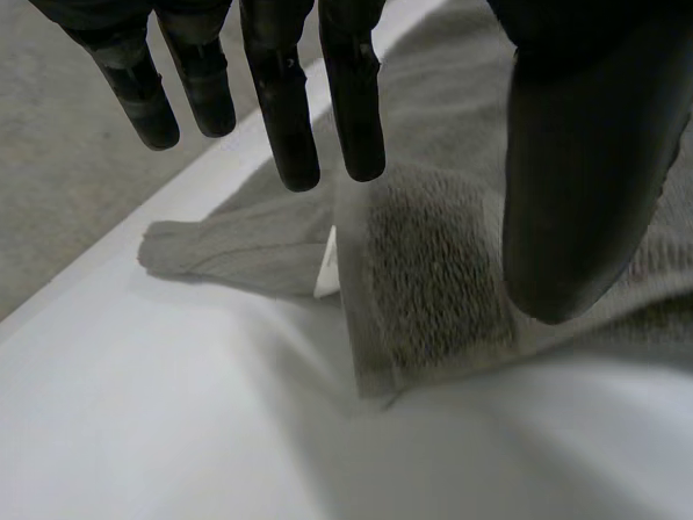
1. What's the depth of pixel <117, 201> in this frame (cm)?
65.2 cm.
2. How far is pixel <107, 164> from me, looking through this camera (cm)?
63.4 cm.
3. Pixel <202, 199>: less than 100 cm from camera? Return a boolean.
True
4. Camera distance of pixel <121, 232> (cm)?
61.7 cm.
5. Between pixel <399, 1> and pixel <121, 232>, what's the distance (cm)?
56.7 cm.
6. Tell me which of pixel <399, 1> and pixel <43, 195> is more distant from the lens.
Pixel <399, 1>.
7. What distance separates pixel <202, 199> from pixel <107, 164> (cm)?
17.9 cm.
